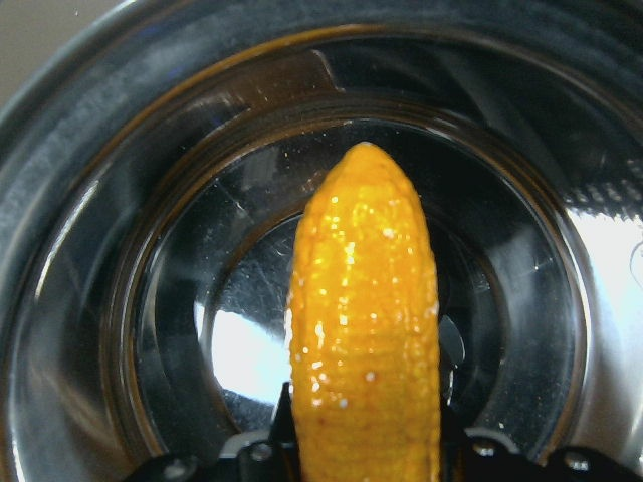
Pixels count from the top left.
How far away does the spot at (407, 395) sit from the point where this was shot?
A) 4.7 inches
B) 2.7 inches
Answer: A
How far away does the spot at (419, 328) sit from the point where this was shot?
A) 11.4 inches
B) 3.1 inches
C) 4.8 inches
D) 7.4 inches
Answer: C
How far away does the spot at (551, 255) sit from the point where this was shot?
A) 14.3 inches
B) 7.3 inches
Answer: B
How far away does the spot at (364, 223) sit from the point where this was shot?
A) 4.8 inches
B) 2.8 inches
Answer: A
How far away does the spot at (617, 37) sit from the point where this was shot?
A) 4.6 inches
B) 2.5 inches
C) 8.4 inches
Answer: A
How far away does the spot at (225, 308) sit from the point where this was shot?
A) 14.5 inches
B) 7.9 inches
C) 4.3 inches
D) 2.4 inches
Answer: B
